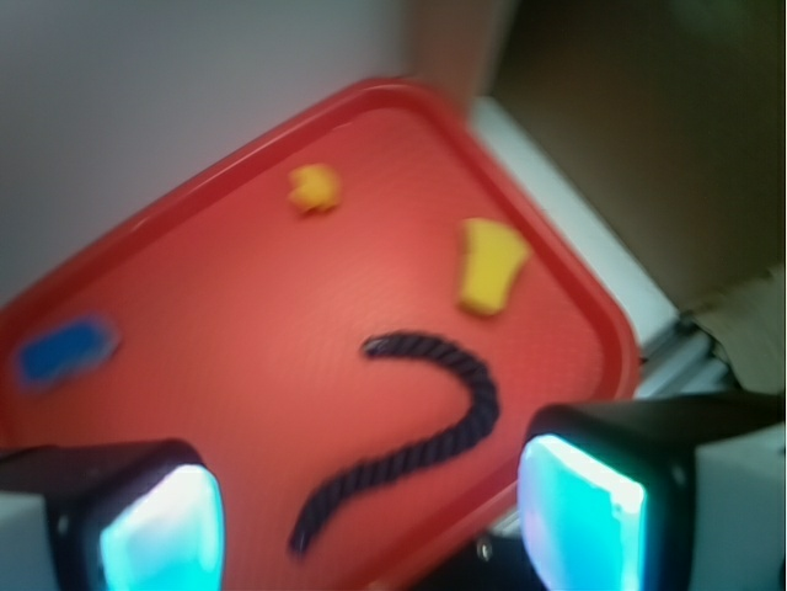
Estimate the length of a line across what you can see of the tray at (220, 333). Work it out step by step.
Real span ≈ 31.0 cm
Opposite edges: (170, 192), (443, 556)
Span in the image = sqrt((443 - 170)^2 + (556 - 192)^2) = 455 px
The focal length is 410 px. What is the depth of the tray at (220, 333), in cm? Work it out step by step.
Depth = focal length * real span / span in the image = 410 * 31.0 / 455 = 27.9 cm
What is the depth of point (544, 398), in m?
0.26
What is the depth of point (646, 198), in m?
0.26
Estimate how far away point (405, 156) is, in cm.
31.5
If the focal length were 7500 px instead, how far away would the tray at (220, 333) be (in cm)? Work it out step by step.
Depth = focal length * real span / span in the image = 7500 * 31.0 / 455 = 511.0 cm
